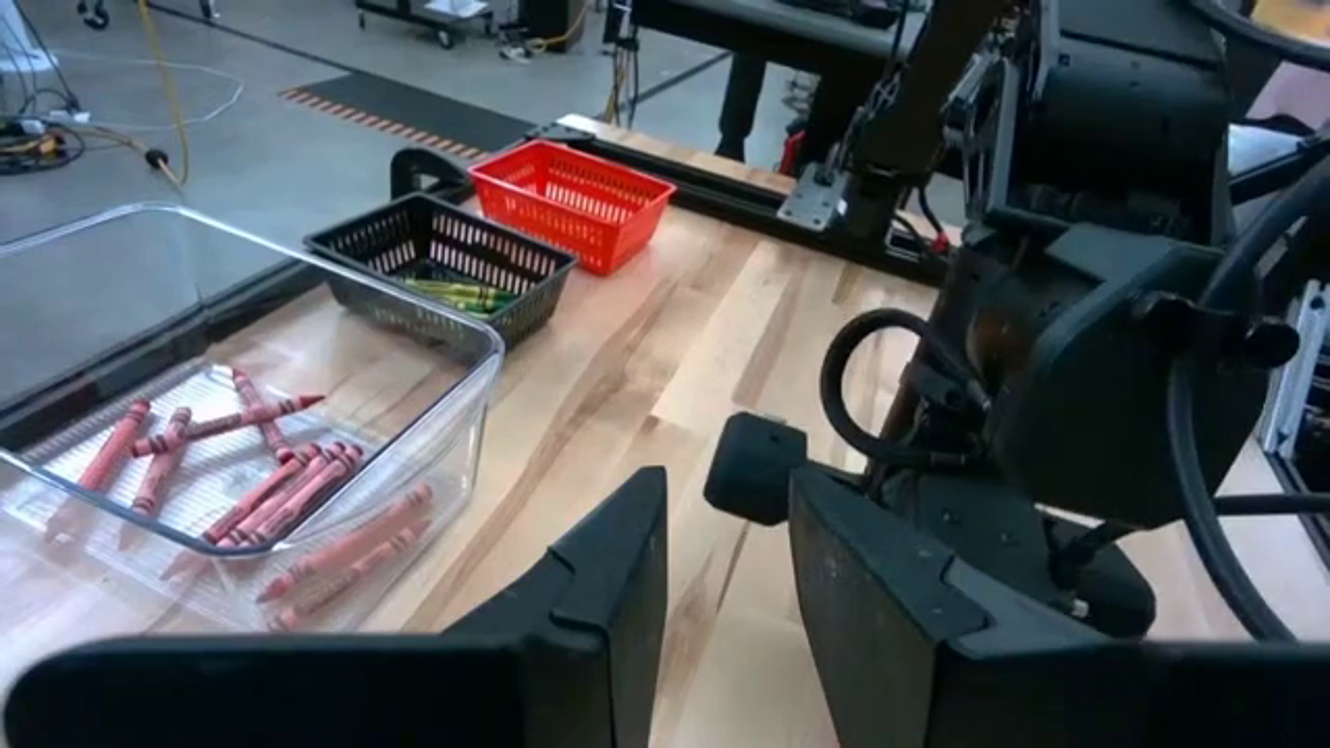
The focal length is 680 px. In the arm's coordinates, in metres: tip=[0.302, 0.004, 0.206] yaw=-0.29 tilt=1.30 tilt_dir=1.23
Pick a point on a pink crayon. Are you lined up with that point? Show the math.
Pink crayon: at (117, 449)
Going straight down, the gripper lands: below the picture
Error right in the picture ≈ -0.264 m
Error up in the picture ≈ 0.181 m
Picture right, in the arm's axes = (cos(yaw), sin(yaw)) = (cos(-0.29), sin(-0.29)) = (0.958, -0.286)
Picture up, in the arm's axes = (-sin(yaw), cos(yaw)) = (0.286, 0.958)
Move = error right × picture right + error up × picture up = -0.264 × (0.958, -0.286) + 0.181 × (0.286, 0.958) = (-0.201, 0.249) m
New position = tip + move = (0.302, 0.004) + (-0.201, 0.249) = (0.101, 0.253) m
Length of the move = √((-0.201)² + 0.249²) = 0.320 m
Lined up (within 0.02 m)? 0.320 ≥ 0.02, so no
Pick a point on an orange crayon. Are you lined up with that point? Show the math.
Orange crayon: at (294, 616)
Going straight down, the gripper lands: below the picture
Error right in the picture ≈ -0.143 m
Error up in the picture ≈ 0.104 m
Picture right, in the arm's axes = (cos(yaw), sin(yaw)) = (cos(-0.29), sin(-0.29)) = (0.958, -0.286)
Picture up, in the arm's axes = (-sin(yaw), cos(yaw)) = (0.286, 0.958)
Move = error right × picture right + error up × picture up = -0.143 × (0.958, -0.286) + 0.104 × (0.286, 0.958) = (-0.107, 0.141) m
New position = tip + move = (0.302, 0.004) + (-0.107, 0.141) = (0.195, 0.145) m
Length of the move = √((-0.107)² + 0.141²) = 0.177 m
Lined up (within 0.02 m)? 0.177 ≥ 0.02, so no
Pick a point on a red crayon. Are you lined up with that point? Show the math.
Red crayon: at (252, 416)
Going straight down, the gripper lands: below the picture
Error right in the picture ≈ -0.212 m
Error up in the picture ≈ 0.215 m
Picture right, in the arm's axes = (cos(yaw), sin(yaw)) = (cos(-0.29), sin(-0.29)) = (0.958, -0.286)
Picture up, in the arm's axes = (-sin(yaw), cos(yaw)) = (0.286, 0.958)
Move = error right × picture right + error up × picture up = -0.212 × (0.958, -0.286) + 0.215 × (0.286, 0.958) = (-0.142, 0.267) m
New position = tip + move = (0.302, 0.004) + (-0.142, 0.267) = (0.160, 0.271) m
Length of the move = √((-0.142)² + 0.267²) = 0.302 m
Lined up (within 0.02 m)? 0.302 ≥ 0.02, so no
